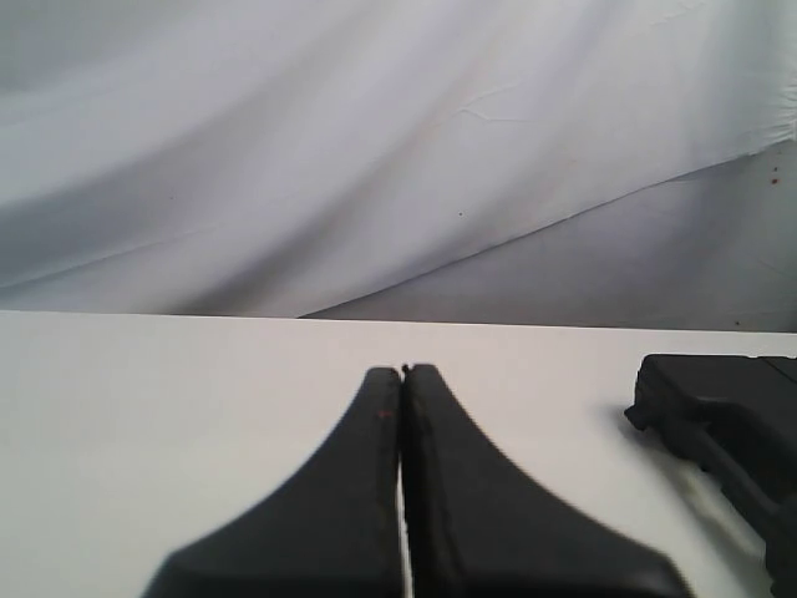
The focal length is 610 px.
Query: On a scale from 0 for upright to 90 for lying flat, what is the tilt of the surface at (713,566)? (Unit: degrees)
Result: 90
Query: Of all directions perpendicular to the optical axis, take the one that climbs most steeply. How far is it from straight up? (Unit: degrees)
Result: 22
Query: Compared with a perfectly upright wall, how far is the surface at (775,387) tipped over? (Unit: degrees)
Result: 89
